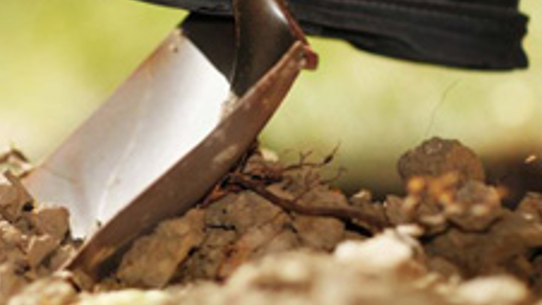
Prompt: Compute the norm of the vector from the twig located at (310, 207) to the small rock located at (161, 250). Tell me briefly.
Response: Estimated: 100 millimeters.

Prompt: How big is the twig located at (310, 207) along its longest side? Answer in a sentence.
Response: I'd say 104 millimeters.

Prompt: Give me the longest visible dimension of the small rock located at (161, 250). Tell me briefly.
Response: Probably 66 millimeters.

